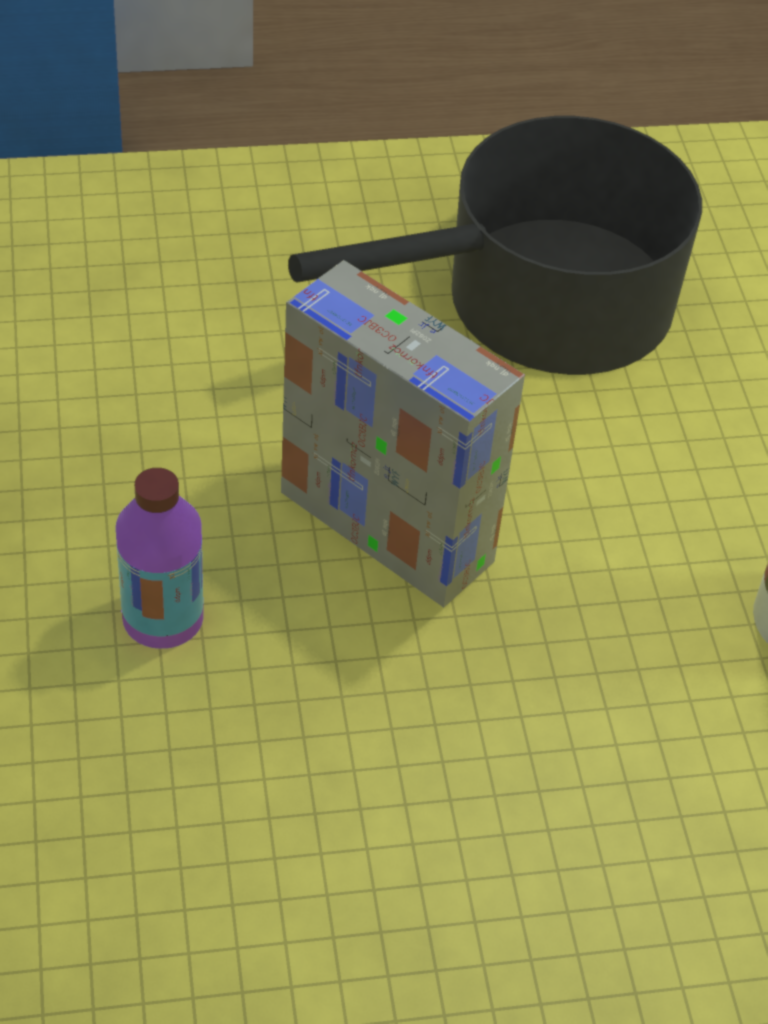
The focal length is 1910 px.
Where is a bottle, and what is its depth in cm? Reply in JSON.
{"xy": [160, 563], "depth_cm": 130.7}
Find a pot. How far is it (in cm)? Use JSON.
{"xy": [562, 221], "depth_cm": 170.8}
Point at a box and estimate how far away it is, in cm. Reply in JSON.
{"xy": [396, 430], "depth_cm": 132.9}
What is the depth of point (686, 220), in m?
1.604
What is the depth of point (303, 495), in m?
1.463
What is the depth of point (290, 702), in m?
1.357
